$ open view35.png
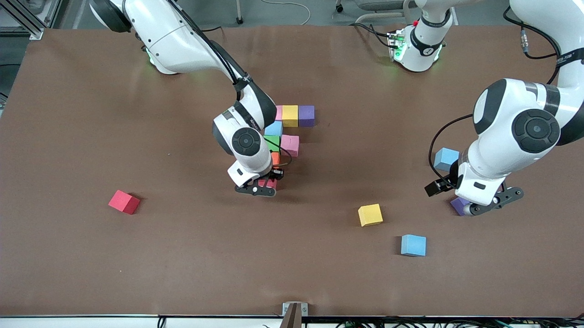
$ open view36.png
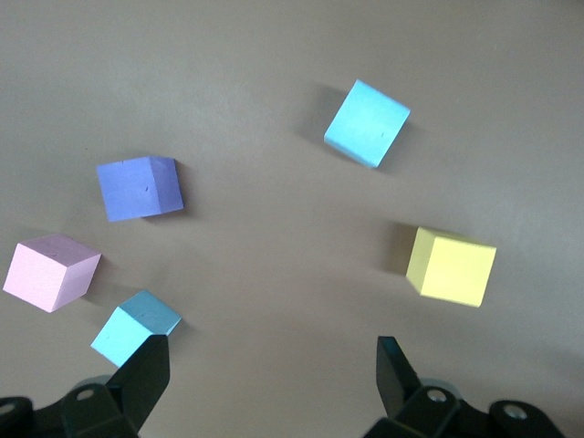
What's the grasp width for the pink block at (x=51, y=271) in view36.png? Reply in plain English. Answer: The pink block at (x=51, y=271) in view36.png is approximately 8.9cm in width.
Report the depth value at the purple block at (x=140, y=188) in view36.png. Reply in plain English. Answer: The camera is separated from the purple block at (x=140, y=188) in view36.png by 36.4cm.
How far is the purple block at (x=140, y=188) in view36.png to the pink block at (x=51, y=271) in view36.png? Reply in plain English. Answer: As the crow flies, the purple block at (x=140, y=188) in view36.png to the pink block at (x=51, y=271) in view36.png is 14.0cm.
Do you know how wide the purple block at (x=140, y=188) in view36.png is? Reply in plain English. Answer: The real width of the purple block at (x=140, y=188) in view36.png is roughly 8.1cm.
